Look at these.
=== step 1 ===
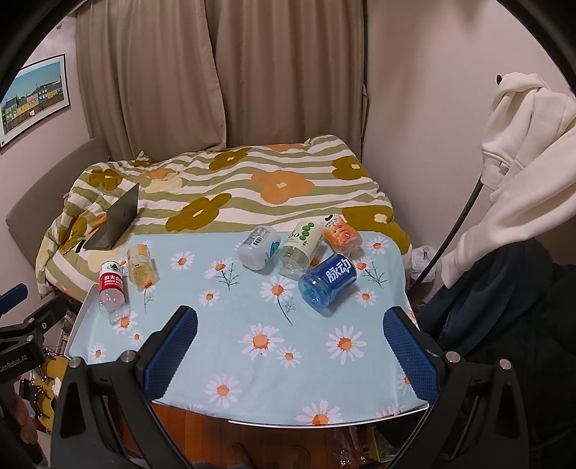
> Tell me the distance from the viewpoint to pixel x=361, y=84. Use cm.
~112.9 cm.
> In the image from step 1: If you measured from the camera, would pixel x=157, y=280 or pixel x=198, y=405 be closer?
Pixel x=198, y=405.
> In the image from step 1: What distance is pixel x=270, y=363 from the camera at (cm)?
~30.5 cm.
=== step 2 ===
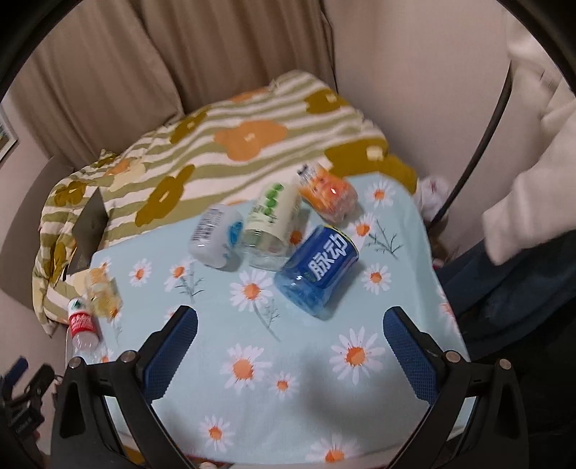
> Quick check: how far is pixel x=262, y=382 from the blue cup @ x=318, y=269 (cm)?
~15.3 cm.
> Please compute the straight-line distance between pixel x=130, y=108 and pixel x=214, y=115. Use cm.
~71.3 cm.
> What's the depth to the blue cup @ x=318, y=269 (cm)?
~22.5 cm.
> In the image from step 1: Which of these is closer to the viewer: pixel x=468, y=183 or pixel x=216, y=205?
Pixel x=468, y=183.
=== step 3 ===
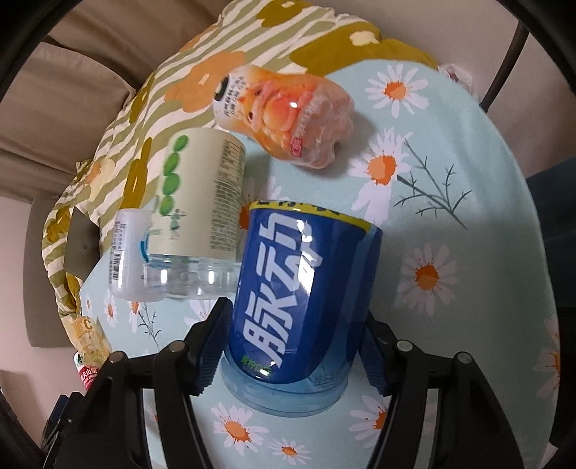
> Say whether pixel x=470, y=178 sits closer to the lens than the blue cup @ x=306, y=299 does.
No.
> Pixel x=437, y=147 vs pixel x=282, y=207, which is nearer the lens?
Pixel x=282, y=207.
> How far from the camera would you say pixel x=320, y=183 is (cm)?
~14.6 cm.
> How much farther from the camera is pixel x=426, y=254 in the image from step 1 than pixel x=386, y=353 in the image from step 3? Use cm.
70.6 cm.
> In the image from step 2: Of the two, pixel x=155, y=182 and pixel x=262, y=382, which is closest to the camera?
Pixel x=262, y=382.
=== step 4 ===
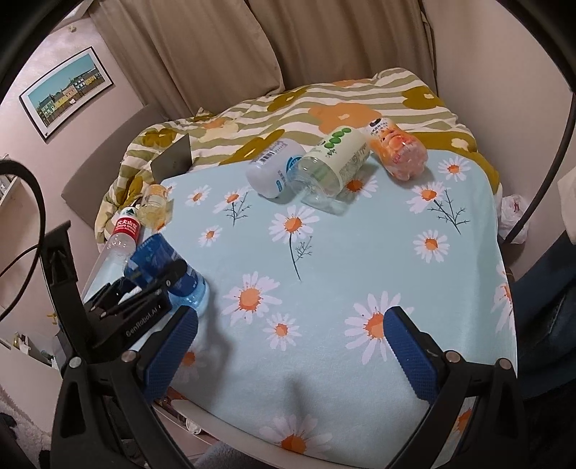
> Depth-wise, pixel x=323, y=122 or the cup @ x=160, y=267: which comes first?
The cup @ x=160, y=267.
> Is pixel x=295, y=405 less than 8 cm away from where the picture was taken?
No.
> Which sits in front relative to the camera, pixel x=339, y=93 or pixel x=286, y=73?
Pixel x=339, y=93.
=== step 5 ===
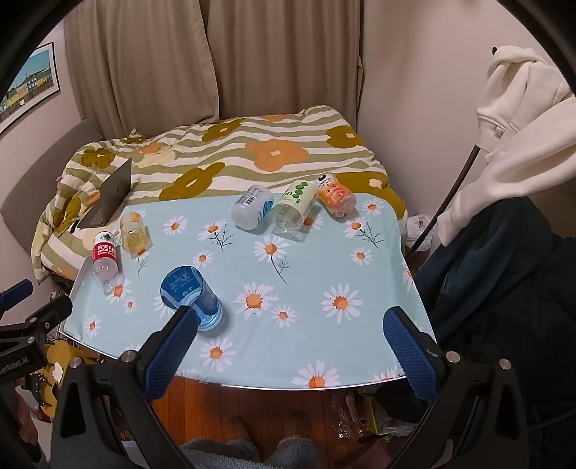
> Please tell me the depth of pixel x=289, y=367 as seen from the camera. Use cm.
~27.2 cm.
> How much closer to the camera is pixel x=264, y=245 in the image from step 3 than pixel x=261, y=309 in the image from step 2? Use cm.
19.4 cm.
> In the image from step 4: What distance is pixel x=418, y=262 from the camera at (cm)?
~19.2 cm.
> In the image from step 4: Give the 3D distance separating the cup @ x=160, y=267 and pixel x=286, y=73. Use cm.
~148.6 cm.
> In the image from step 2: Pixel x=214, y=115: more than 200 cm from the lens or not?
No.
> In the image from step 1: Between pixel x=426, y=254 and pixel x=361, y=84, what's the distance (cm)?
~117.0 cm.
